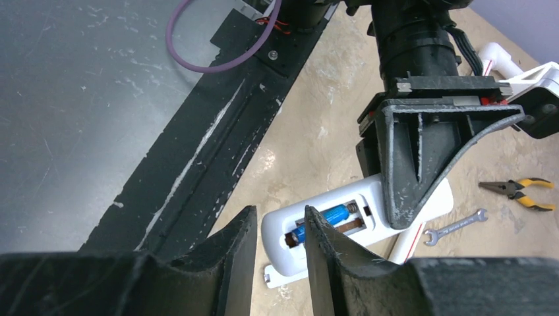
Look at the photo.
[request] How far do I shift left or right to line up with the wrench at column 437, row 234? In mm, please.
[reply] Right 233 millimeters.
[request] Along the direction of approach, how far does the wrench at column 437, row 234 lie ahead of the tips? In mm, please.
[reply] Around 133 millimeters.
